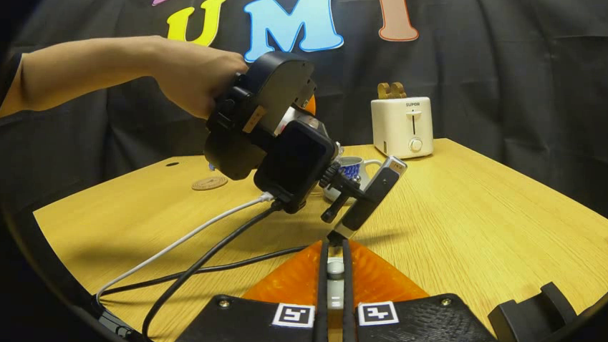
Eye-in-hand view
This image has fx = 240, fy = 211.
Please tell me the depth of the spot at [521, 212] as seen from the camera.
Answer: about 19.7 centimeters
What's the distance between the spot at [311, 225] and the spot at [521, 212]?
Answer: about 29.7 centimeters
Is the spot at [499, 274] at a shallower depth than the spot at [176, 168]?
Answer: yes
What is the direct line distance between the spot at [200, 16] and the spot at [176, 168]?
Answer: about 68.2 centimeters
